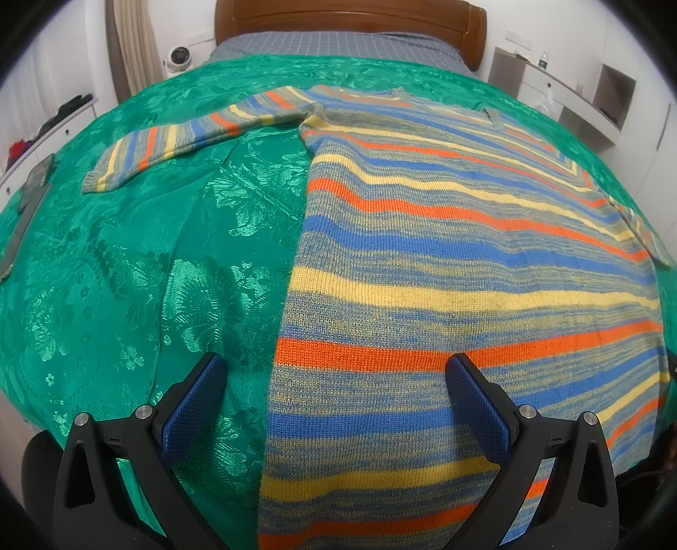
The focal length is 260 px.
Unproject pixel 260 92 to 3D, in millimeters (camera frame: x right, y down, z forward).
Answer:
(-106, -265, 286)

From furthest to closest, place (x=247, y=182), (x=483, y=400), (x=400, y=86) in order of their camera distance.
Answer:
(x=400, y=86) > (x=247, y=182) > (x=483, y=400)

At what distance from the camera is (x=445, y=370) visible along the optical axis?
92mm

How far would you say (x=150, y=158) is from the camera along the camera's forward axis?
0.570 feet

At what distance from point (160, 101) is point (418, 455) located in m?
0.59

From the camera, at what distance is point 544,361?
0.09 metres

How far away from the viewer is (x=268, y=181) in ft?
0.47

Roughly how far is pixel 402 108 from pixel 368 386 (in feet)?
1.02

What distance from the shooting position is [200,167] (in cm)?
15.7

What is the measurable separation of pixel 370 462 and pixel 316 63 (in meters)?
0.79

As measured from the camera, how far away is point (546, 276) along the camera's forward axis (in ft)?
0.37

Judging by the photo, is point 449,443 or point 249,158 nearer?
point 449,443

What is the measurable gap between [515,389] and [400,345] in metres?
0.06

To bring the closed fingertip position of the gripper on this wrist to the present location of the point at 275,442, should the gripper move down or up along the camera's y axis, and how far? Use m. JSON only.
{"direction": "down", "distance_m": 0.022}

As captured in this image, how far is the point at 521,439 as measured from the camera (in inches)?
1.92

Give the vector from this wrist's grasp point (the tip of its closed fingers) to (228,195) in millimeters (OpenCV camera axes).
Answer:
(-61, -84, 6)

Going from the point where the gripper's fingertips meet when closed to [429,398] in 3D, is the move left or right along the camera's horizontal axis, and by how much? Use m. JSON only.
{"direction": "right", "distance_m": 0.036}

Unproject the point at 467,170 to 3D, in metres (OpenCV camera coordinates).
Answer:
(0.101, -0.084, 0.169)

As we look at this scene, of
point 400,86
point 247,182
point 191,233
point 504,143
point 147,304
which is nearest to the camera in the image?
point 147,304

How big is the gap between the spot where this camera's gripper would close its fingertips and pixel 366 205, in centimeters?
7.6

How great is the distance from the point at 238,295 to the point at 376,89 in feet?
1.29

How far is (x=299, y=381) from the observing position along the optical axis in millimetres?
86

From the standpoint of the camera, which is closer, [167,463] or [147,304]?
[167,463]

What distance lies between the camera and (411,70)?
1.867ft

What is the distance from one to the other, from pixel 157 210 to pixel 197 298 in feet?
0.26

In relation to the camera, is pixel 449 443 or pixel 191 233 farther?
pixel 191 233

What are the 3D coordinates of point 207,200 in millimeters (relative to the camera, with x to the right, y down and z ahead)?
(-74, -46, 134)
